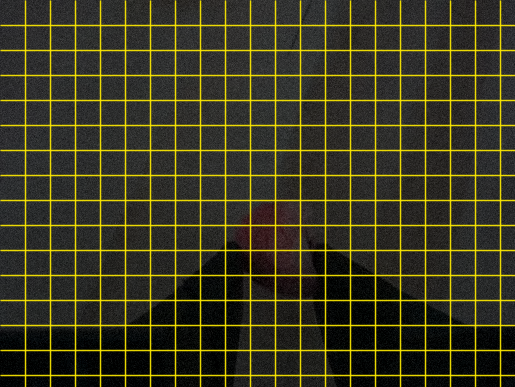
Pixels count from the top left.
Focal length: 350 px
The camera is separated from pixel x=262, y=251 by 0.10 metres.
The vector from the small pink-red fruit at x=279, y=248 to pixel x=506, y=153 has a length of 0.13 metres.
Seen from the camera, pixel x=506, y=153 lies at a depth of 0.16 metres.
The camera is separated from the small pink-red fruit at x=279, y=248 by 0.10 metres.
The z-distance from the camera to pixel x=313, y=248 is 0.10 metres.
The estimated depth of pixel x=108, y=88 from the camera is 0.13 metres.
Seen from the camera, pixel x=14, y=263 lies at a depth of 0.11 metres.
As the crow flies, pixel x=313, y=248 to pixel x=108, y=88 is 0.10 metres.
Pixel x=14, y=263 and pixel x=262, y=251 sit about 0.09 metres from each other.
